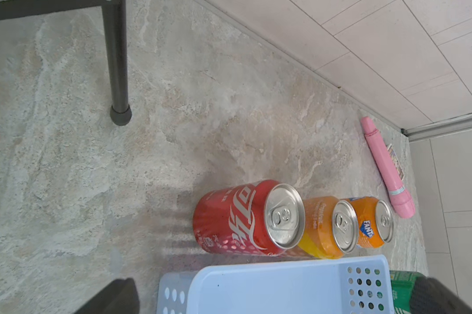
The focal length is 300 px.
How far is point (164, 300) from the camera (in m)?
0.263
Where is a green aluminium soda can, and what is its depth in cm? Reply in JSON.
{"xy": [404, 278], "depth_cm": 45.6}
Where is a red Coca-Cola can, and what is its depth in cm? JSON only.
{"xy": [248, 218], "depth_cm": 25.5}
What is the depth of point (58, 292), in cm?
22.8
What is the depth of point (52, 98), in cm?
25.6
